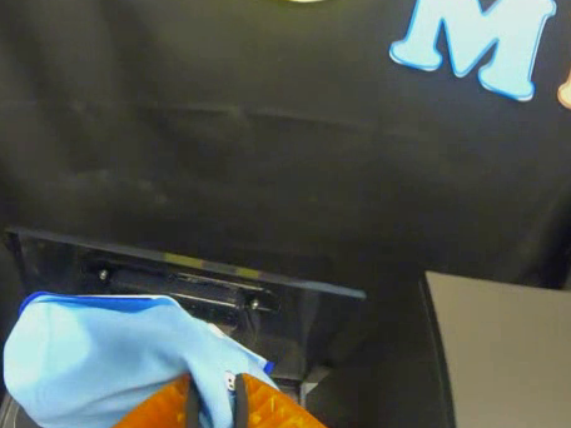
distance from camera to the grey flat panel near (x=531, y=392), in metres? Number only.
0.326

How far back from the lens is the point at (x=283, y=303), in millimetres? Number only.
420

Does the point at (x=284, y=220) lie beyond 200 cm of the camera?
No.

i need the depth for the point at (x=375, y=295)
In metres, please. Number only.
1.155

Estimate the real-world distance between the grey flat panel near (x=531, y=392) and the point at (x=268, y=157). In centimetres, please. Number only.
70.5

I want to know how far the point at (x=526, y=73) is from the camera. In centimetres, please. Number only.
77.3

